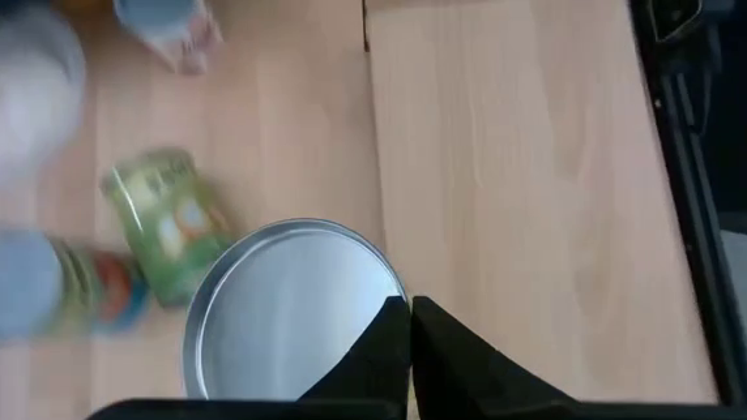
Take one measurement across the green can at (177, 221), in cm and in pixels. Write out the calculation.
True span ~ 6.4 cm
Edges: (130, 245), (214, 203)
Span in pixels = sqrt((214 - 130)**2 + (245 - 203)**2) = 94 px
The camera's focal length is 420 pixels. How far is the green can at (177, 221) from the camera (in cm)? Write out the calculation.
Distance from the camera = focal length * true span / span in pixels = 420 * 6.4 / 94 = 28.6 cm
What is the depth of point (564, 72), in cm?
31.2
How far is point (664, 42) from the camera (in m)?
0.347
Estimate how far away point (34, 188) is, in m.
0.349
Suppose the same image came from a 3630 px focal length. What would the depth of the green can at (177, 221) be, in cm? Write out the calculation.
Distance from the camera = focal length * true span / span in pixels = 3630 * 6.4 / 94 = 247.1 cm
